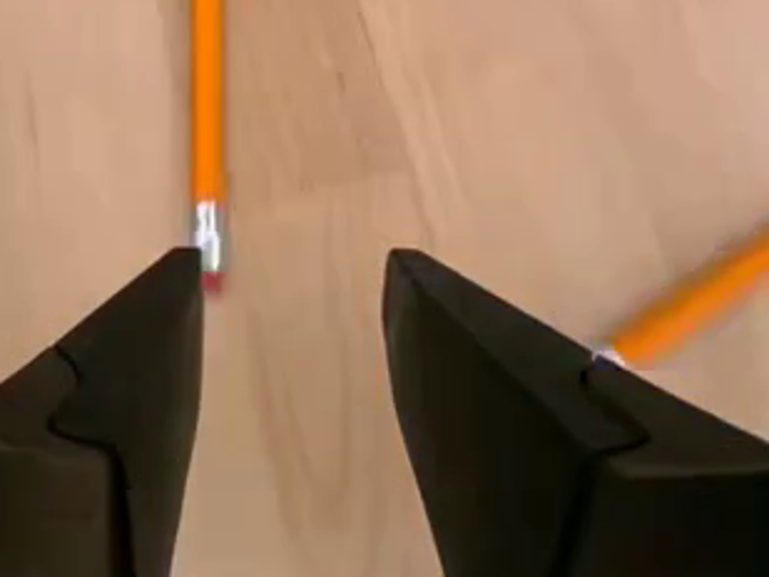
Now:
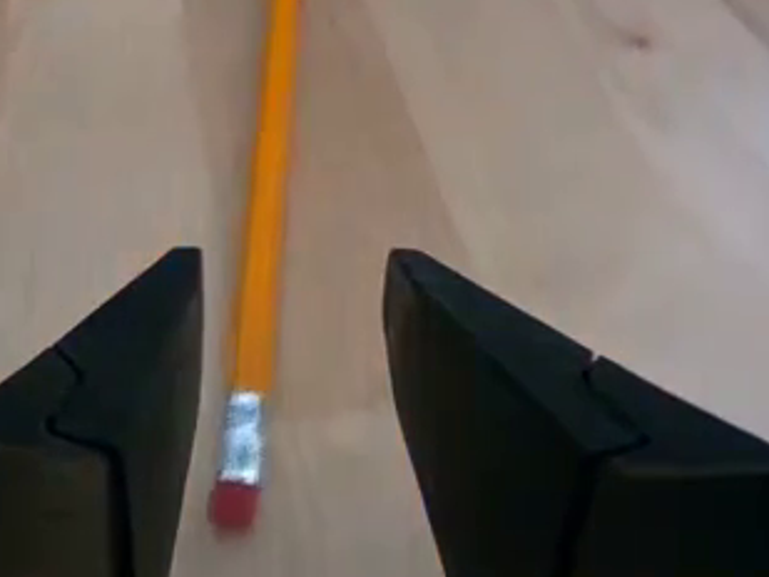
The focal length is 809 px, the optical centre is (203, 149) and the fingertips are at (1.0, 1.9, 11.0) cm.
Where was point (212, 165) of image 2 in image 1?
out of view
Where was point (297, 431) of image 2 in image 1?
[246, 220]
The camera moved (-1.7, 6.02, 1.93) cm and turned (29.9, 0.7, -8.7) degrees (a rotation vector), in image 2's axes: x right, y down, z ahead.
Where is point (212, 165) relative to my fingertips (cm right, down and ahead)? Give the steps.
Same point in image 1: out of view, so can't triangulate
Depth by eye ≈ 17.4 cm
Right of the camera = (x - centre x) * depth / focal length = (212 - 203) * 17.4 / 809 = 0.2 cm
Down from the camera = (y - centre y) * depth / focal length = (165 - 149) * 17.4 / 809 = 0.3 cm
Offset = (right, down, depth) - fingertips = (0.2, 0.3, 17.4) - (1.0, 1.9, 11.0) = (-0.8, -1.6, 6.4) cm
Between the fingers? no
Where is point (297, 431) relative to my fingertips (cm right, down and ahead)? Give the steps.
Same point in image 1: (246, 220)
Lens distortion: small
With the camera's turn undone = (246, 220) rotated by (-29.9, -0.7, 8.7) degrees = (193, 718)
Shift in y = 718 - 431 = 287 px
Pixels from centre = 718 - 149 = 569 px
Depth = (focal length * move down - pixels from centre * move ahead) / shift = (809 * 6.02 - 569 * 1.93) / 287 = (4870.18 - 1098.17) / 287 = 3772.01 / 287 = 13.1 cm
Right of the camera = (x - centre x) * depth / focal length = (297 - 203) * 13.1 / 809 = 1.5 cm
Down from the camera = (y - centre y) * depth / focal length = (431 - 149) * 13.1 / 809 = 4.6 cm
Offset = (right, down, depth) - fingertips = (1.5, 4.6, 13.1) - (1.0, 1.9, 11.0) = (0.5, 2.7, 2.1) cm
Between the fingers? no
